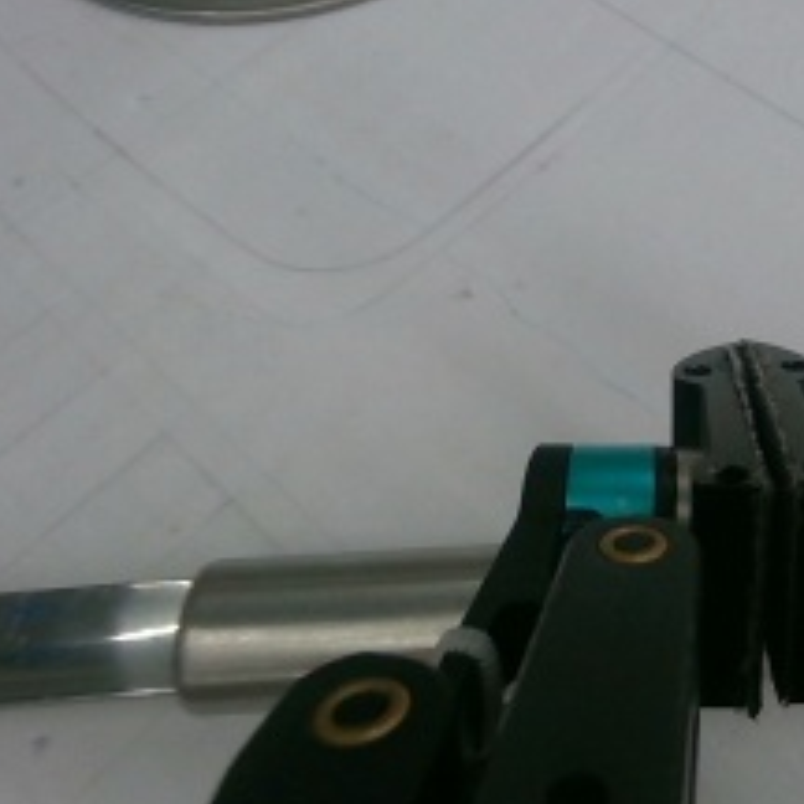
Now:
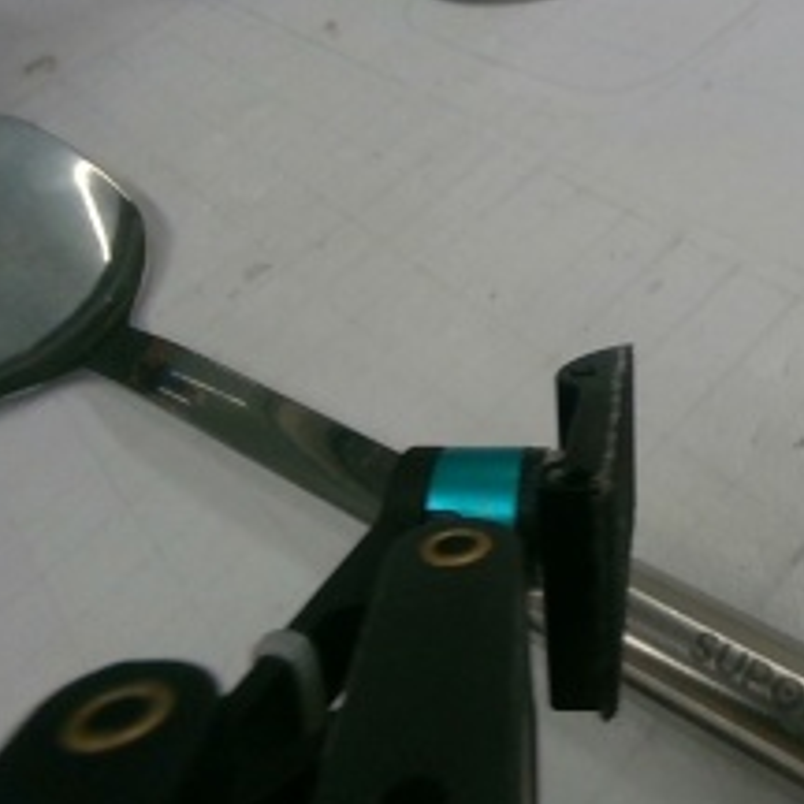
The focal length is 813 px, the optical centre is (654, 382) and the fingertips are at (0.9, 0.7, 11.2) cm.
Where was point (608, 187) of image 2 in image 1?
[273, 503]
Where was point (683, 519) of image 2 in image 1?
out of view
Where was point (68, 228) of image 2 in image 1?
out of view
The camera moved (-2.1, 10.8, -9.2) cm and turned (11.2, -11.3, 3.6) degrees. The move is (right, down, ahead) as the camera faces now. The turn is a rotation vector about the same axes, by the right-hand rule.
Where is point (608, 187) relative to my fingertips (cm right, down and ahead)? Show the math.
Match in image 1: (273, 503)
Lens distortion: small
Corrected for the turn = (273, 503) rotated by (-11.2, 11.3, -3.6) degrees = (454, 677)
Disparity in y = 677 - 187 = 490 px
Pixels from centre = 677 - 382 = 295 px
Depth = (focal length × move down - pixels from centre × move ahead) / disparity = (813 × 10.8 - 295 × (-9.2)) / 490 = (8780.4 - (-2714)) / 490 = 11494.4 / 490 = 23.5 cm
Right of the camera = (x - centre x) × depth / focal length = (608 - 654) × 23.5 / 813 = -1.3 cm
Down from the camera = (y - centre y) × depth / focal length = (187 - 382) × 23.5 / 813 = -5.6 cm
From the fingertips = (right, down, depth) - fingertips = (-1.3, -5.6, 23.5) - (0.9, 0.7, 11.2) = (-2.2, -6.3, 12.3) cm
If I closed now, would that point be between the fingertips? no
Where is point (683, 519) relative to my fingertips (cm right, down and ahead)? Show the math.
Match in image 1: out of view, so can't triangulate
Estimated depth ≈ 16.4 cm
Right of the camera = (x - centre x) × depth / focal length = (683 - 654) × 16.4 / 813 = 0.6 cm
Down from the camera = (y - centre y) × depth / focal length = (519 - 382) × 16.4 / 813 = 2.8 cm
From the fingertips = (right, down, depth) - fingertips = (0.6, 2.8, 16.4) - (0.9, 0.7, 11.2) = (-0.3, 2.1, 5.2) cm
If I closed now, would that point be between the fingertips? no
